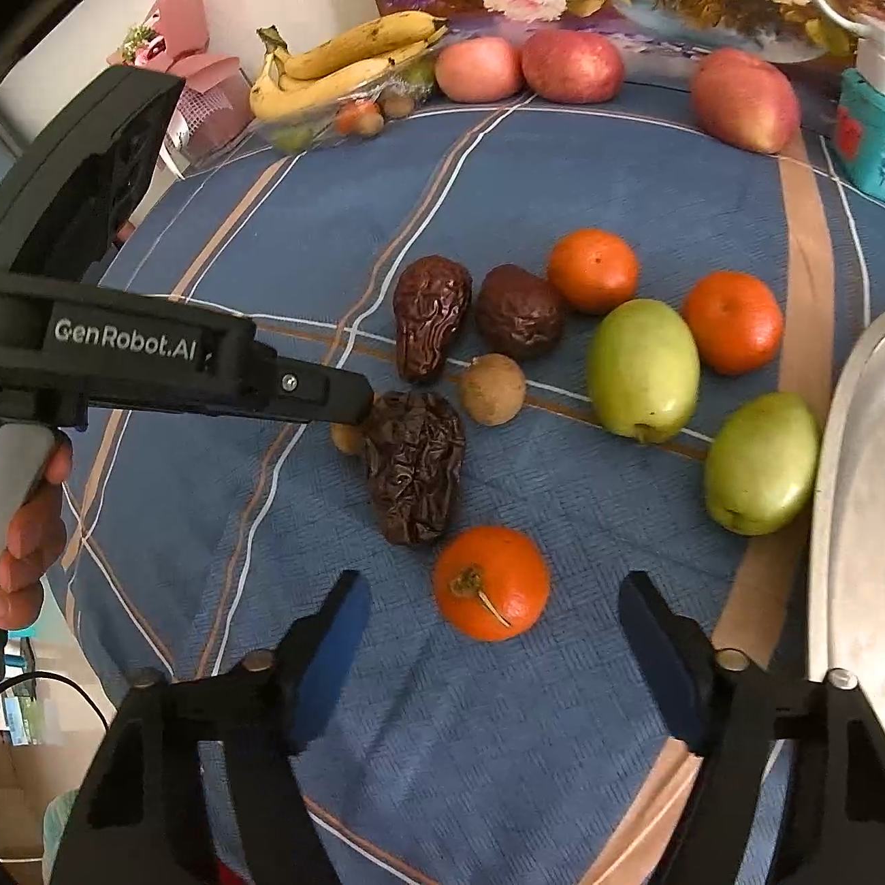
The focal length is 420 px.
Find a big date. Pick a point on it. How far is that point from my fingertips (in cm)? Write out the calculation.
Where the fingertips would meet: pixel (495, 582), depth ≈ 12.9 cm
Big date: pixel (415, 469), depth ≈ 13.6 cm
Forward = object depth - fingertip depth = 13.6 - 12.9 = 0.7 cm
Right of the fingertips ≈ -2.6 cm
Down from the fingertips ≈ -3.6 cm
Distance = √(forward² + right² + down²) = √(0.7² + (-2.6)² + (-3.6)²) = 4.5 cm
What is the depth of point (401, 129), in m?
0.248
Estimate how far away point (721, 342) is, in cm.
12.4
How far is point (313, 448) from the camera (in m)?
0.175
